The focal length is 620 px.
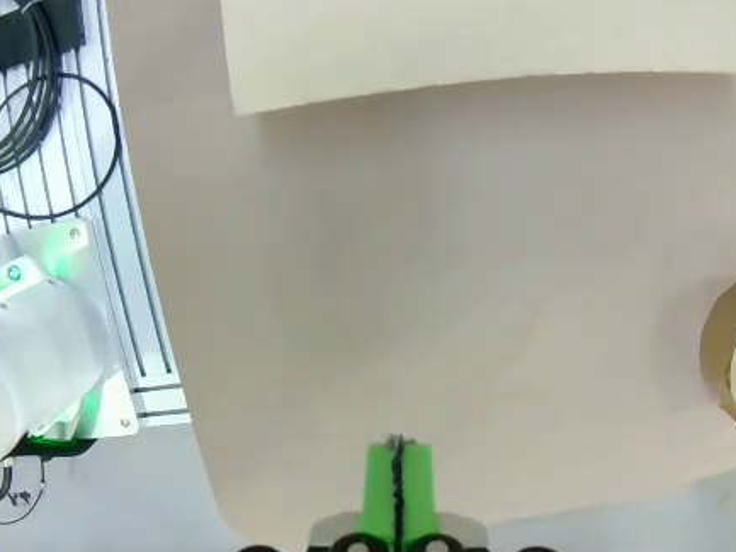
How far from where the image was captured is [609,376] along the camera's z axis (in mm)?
458

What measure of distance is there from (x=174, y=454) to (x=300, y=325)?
1.205m

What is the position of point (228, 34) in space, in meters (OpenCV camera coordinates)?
(-0.072, -0.127, 0.295)

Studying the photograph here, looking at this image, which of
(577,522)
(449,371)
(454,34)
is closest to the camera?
(454,34)

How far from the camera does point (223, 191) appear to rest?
419 millimetres

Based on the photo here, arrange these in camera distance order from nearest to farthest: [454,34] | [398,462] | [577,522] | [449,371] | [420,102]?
[398,462]
[454,34]
[420,102]
[449,371]
[577,522]

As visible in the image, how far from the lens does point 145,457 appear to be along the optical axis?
148.0 centimetres

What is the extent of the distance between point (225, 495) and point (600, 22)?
0.445m

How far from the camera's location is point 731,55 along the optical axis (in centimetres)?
28.6

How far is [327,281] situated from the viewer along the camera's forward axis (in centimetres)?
43.6

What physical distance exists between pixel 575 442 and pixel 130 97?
440 millimetres

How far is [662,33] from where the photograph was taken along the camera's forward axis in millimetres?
286

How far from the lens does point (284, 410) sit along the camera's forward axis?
18.11 inches

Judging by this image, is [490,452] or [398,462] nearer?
[398,462]

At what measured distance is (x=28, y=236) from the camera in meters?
0.565

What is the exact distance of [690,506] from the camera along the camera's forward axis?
1.563 meters

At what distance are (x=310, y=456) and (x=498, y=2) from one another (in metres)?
0.358

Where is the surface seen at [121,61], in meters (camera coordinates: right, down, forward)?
(-0.176, -0.156, 0.395)

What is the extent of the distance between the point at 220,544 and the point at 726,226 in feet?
5.020

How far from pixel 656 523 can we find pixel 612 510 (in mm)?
180

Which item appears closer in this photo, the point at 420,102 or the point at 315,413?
the point at 420,102

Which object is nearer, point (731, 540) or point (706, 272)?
point (706, 272)

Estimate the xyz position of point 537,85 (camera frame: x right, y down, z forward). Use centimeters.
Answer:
(12.0, -13.6, 40.5)
